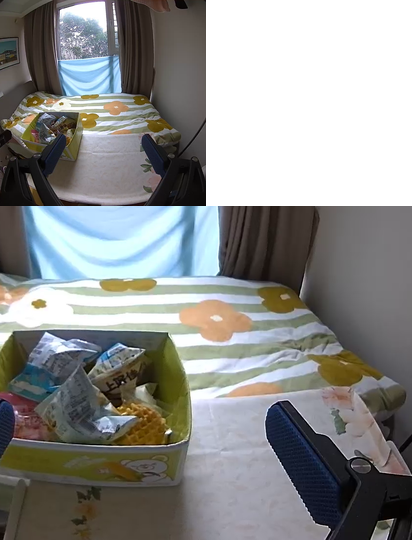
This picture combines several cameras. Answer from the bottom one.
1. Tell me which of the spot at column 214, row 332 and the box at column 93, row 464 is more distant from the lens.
The spot at column 214, row 332
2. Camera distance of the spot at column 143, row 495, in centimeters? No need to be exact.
Approximately 42 cm
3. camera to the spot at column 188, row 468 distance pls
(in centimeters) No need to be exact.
Approximately 47 cm
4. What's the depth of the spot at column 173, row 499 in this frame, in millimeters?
Approximately 423 mm
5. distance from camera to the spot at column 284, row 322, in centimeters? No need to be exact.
Approximately 123 cm
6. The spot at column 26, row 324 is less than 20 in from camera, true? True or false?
False
